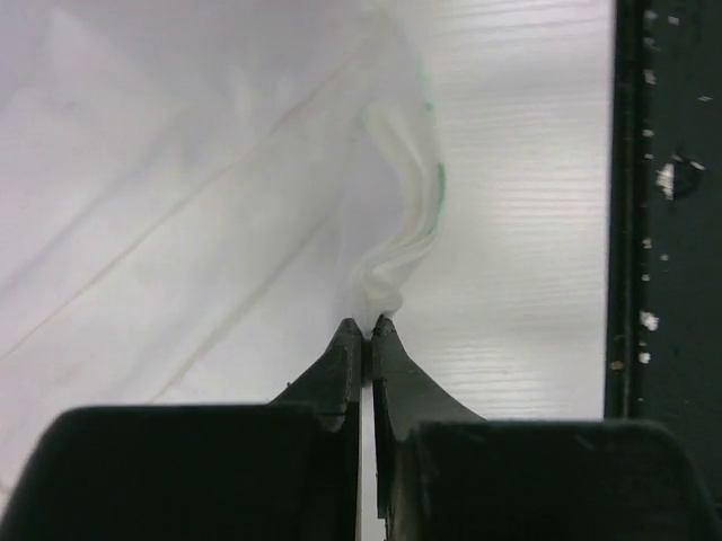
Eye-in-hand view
Measured from the camera, the point at (351, 95) is 8 inches away.
In the real scene, the point at (351, 95) and the point at (105, 263) are separated by 7 inches, point to point.
Of the point at (596, 496) and the point at (105, 263), the one farther from the camera is the point at (105, 263).
From the lens, the point at (203, 352) is about 10 inches away.
The image puts the point at (61, 78) at a depth of 9 inches.
